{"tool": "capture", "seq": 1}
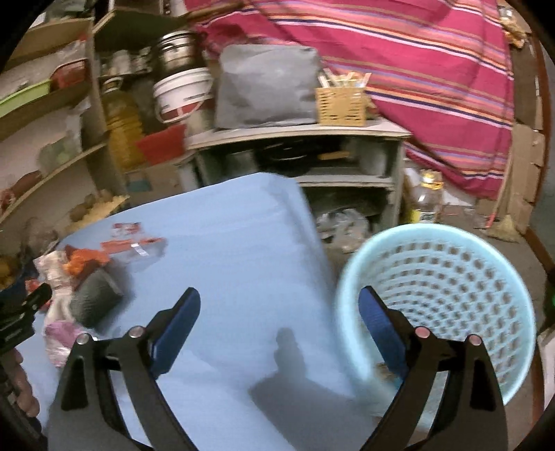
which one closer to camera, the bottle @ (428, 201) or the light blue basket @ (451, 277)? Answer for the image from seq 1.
The light blue basket.
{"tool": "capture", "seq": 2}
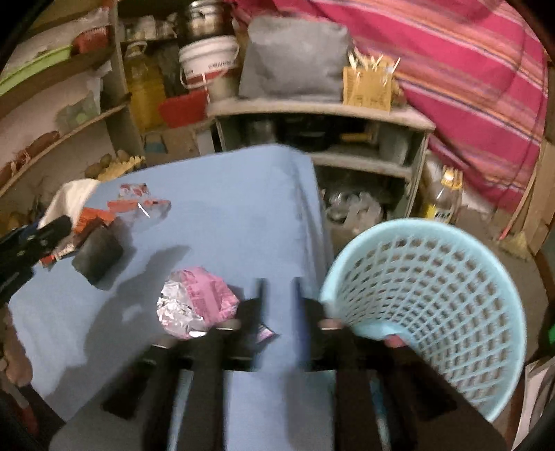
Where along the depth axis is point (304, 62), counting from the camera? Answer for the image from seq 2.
0.543 meters.
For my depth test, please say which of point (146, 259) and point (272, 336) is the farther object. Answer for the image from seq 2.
Point (146, 259).
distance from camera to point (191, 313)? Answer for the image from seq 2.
0.144 meters.
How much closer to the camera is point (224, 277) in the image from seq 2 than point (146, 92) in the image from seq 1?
0.598 meters.
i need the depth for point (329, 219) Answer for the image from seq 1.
0.867 meters.
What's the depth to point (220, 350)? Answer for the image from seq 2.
0.066 meters.
